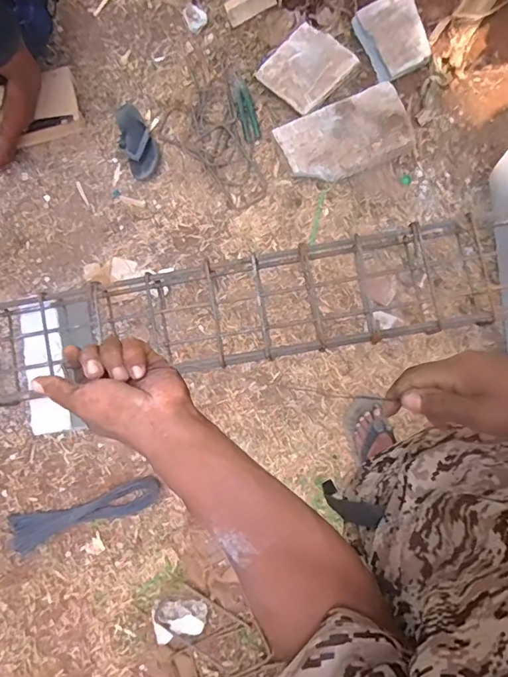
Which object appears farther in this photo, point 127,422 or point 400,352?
point 400,352

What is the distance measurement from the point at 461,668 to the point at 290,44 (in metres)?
1.543

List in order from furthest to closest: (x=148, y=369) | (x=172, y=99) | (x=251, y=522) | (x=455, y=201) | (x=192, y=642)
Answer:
(x=172, y=99), (x=455, y=201), (x=192, y=642), (x=148, y=369), (x=251, y=522)

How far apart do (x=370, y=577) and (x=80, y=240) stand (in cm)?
137.2

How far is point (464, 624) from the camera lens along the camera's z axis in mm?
257

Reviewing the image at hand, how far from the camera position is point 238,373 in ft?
4.496

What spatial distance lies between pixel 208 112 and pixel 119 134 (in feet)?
0.973

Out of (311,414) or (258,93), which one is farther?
(258,93)

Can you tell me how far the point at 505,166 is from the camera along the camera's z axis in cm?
126.7

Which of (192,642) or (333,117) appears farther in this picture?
(333,117)

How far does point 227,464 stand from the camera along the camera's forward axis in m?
0.370

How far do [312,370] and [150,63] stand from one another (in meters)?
1.118

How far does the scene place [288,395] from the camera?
1350 millimetres

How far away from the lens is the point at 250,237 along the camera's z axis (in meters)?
1.448

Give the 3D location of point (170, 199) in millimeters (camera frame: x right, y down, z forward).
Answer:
(-257, -426, 1495)

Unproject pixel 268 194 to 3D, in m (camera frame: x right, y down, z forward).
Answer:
(0.045, -0.432, 1.461)

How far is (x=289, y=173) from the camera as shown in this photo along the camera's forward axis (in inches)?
56.48

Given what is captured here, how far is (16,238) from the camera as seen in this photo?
152.4 cm

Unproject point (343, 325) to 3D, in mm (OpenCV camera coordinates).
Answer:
(254, -37, 1381)

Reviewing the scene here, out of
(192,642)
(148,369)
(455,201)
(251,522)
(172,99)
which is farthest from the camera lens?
(172,99)

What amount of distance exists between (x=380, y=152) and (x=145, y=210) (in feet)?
2.330

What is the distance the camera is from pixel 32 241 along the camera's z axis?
1513mm

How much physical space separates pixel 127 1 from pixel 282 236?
975 mm
